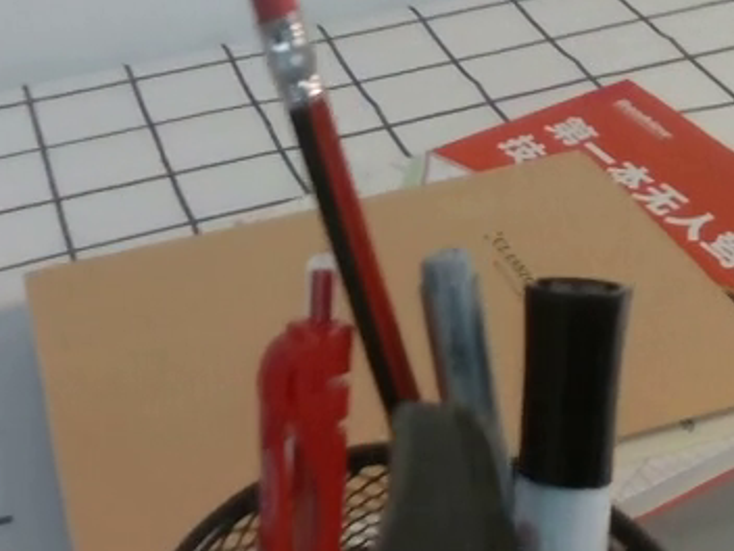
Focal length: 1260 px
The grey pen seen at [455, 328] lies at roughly 20.8 cm from the camera.
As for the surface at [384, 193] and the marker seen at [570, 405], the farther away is the surface at [384, 193].
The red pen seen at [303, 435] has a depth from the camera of 20.8 cm.
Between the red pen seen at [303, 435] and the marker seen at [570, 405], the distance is 4.6 cm.
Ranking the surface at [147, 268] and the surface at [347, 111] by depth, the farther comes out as the surface at [347, 111].
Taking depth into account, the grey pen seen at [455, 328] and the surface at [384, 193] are 26.1 cm apart.
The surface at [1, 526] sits 39.2 cm from the camera.
